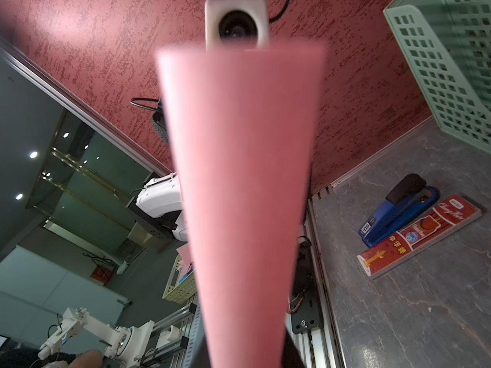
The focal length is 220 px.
Prompt: Would a small leftward shift of the gripper, as seen by the wrist camera, take it away from or toward the blue stapler?
Response: away from

Prompt: Which half of the photo could you skip when looking for the blue stapler, left or right?
Response: left

